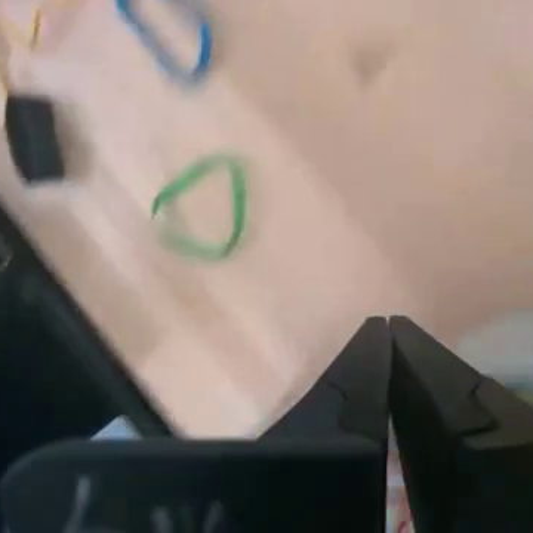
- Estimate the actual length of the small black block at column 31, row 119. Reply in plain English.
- It comes to about 4.9 cm.
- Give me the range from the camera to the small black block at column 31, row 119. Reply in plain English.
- I'd estimate 28.0 cm.
